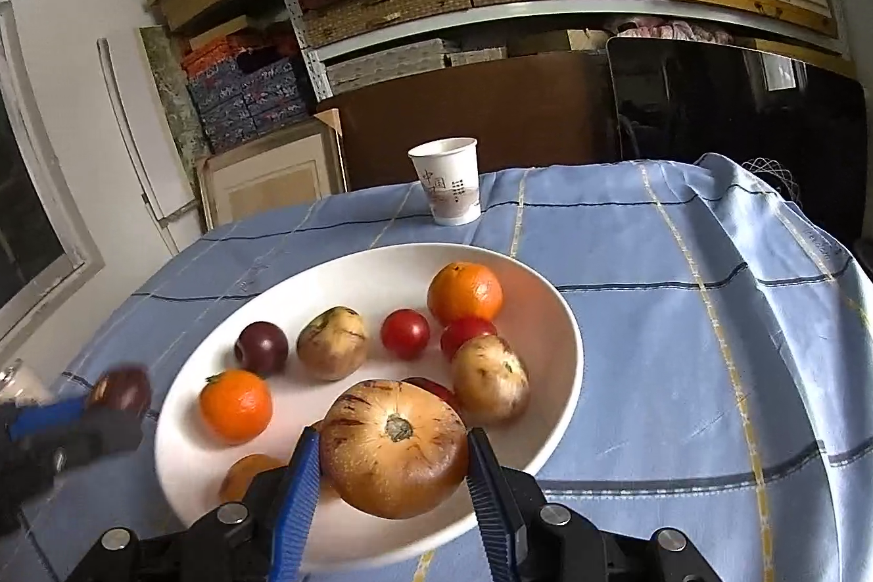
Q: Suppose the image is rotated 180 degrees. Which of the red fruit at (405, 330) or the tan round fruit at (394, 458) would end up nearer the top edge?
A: The tan round fruit.
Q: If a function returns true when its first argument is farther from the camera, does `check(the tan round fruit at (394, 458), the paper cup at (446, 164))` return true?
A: No.
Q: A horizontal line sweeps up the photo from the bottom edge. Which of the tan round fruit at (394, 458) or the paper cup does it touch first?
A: The tan round fruit.
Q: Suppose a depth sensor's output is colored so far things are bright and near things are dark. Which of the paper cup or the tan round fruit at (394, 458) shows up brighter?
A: The paper cup.
